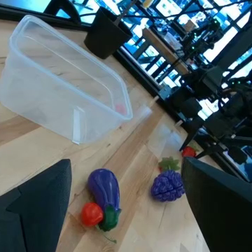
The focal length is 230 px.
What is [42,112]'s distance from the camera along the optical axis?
0.276 m

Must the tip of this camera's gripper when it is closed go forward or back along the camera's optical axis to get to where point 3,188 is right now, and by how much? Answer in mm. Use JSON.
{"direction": "forward", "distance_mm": 97}

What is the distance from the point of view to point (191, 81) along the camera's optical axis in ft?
2.322

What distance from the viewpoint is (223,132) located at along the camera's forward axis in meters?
0.497

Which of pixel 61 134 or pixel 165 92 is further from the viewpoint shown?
pixel 165 92

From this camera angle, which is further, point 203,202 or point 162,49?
point 162,49

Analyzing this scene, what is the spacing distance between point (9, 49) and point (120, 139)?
0.257 metres

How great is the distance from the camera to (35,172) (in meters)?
0.244

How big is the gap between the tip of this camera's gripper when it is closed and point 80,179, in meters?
0.192

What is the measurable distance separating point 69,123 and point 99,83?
0.379 ft

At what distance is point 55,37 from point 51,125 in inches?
4.98

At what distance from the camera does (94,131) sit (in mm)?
304

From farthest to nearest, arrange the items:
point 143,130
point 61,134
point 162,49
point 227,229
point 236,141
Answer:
point 162,49, point 236,141, point 143,130, point 61,134, point 227,229

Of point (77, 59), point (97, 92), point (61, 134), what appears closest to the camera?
point (61, 134)

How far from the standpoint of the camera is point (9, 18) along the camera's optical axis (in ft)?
1.369

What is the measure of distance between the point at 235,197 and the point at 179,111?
2.346 feet

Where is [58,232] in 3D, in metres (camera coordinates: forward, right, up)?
(0.085, -0.026, -0.042)

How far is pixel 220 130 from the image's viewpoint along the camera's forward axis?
1.641 feet

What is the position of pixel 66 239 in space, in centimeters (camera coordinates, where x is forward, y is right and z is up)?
(22.0, -6.0, -11.4)

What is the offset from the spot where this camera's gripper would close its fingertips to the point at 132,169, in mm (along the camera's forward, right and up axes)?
(278, 11, -54)

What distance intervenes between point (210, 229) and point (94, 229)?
19.7 cm

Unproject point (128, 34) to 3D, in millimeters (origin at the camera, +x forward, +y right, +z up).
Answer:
(674, 5, 272)

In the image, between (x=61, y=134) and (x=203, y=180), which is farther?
(x=61, y=134)

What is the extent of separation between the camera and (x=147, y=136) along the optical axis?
522 mm

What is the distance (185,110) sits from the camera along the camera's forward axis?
58.3 cm

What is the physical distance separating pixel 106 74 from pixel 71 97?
126mm

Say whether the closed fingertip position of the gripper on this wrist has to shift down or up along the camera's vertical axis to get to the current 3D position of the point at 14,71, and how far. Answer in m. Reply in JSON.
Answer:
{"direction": "up", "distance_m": 0.079}
